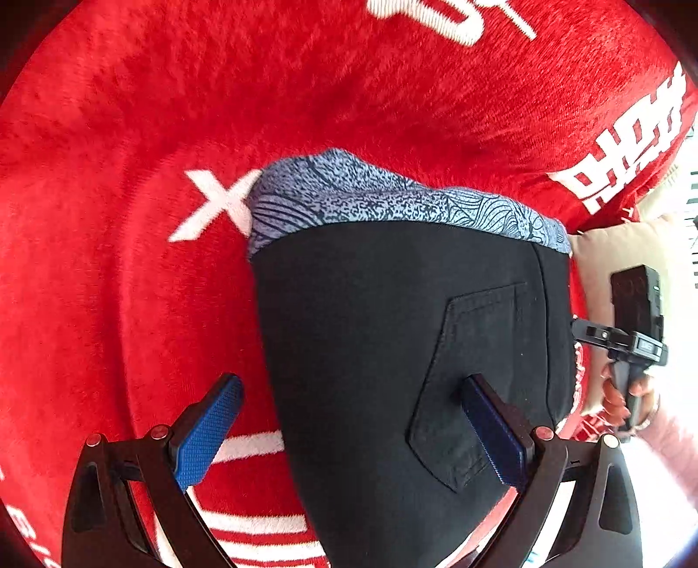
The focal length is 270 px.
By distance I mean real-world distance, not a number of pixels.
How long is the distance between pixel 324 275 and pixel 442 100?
14.7cm

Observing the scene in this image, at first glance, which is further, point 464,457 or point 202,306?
point 202,306

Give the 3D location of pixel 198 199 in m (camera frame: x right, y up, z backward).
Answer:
(-0.096, 0.062, -0.141)

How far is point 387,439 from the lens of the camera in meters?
0.09

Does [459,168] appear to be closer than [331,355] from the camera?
No

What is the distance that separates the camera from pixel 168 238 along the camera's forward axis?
0.13m

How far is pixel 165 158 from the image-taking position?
13.5cm

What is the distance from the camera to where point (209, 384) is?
0.424 ft

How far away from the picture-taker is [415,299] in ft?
0.34

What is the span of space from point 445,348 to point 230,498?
15.2 cm

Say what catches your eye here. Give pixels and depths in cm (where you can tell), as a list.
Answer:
- beige cushion [611, 253]
- red blanket [130, 130]
- black pants [371, 349]: 9.7 cm
- back pocket [453, 364]: 10.7 cm

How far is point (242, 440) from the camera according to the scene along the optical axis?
128mm

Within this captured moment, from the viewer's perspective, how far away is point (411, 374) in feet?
0.32

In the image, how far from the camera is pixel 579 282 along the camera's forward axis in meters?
0.38

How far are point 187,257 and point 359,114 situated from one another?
0.15 meters

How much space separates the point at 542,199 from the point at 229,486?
461mm

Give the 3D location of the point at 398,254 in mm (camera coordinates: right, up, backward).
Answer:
(19, 17, -106)

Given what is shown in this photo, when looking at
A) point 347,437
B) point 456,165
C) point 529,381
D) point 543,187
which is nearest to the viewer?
point 347,437
